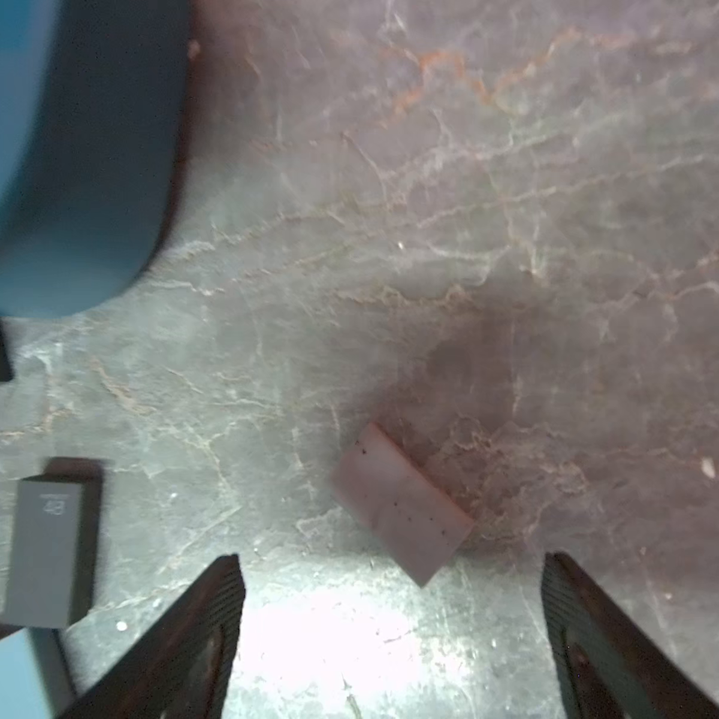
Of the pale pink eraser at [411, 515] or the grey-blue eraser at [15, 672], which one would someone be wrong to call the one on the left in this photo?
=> the pale pink eraser
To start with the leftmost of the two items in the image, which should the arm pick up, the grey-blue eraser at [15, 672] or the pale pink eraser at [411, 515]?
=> the grey-blue eraser
